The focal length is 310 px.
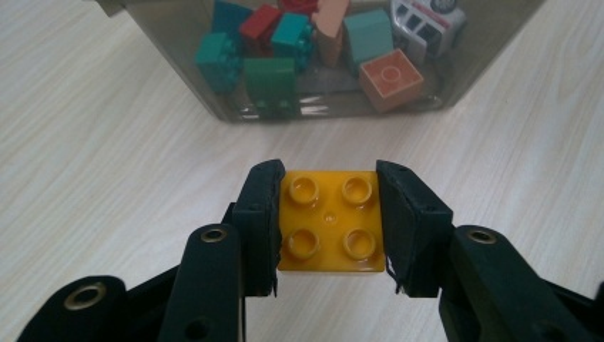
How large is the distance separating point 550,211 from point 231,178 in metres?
0.211

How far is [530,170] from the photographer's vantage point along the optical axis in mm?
206

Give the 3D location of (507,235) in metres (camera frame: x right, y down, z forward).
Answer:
(0.128, 0.040, 0.190)

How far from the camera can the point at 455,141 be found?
0.219 m

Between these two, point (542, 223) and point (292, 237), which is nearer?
point (292, 237)

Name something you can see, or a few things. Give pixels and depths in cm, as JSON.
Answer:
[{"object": "yellow brick", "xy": [331, 220], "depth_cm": 10.0}, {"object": "bin", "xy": [490, 60], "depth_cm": 17.7}]

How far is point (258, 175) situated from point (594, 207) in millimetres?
221

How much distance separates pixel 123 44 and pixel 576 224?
0.385 metres

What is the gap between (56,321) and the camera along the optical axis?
51 mm

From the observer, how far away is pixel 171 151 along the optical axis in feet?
0.775

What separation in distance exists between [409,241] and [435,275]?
11 mm

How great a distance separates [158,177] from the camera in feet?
0.748

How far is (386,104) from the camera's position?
21.7 centimetres

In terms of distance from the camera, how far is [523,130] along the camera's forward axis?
0.716 feet

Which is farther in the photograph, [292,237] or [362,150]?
[362,150]

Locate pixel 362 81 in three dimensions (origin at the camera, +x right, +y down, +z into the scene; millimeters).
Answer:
(38, -56, 192)

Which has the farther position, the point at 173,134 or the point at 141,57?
the point at 141,57

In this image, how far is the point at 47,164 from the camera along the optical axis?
24.1 cm
